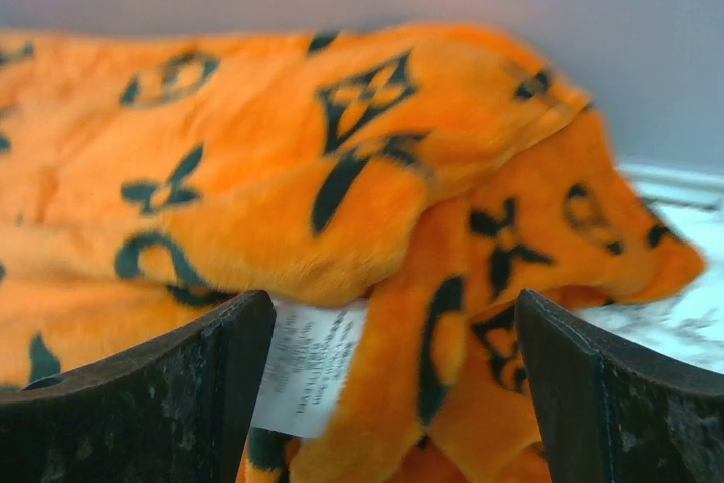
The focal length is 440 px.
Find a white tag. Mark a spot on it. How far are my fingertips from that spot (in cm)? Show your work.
Where the fingertips would meet: at (391, 300), depth ≈ 14.9 cm
White tag: at (308, 367), depth ≈ 13.6 cm
Ahead = object depth − fingertip depth = 13.6 − 14.9 = -1.3 cm
Right of the fingertips ≈ -2.6 cm
Down from the fingertips ≈ 2.0 cm
Distance = √(ahead² + right² + down²) = √((-1.3)² + (-2.6)² + 2.0²) = 3.5 cm
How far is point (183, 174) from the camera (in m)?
0.209
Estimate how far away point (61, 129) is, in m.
0.239
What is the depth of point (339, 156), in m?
0.140
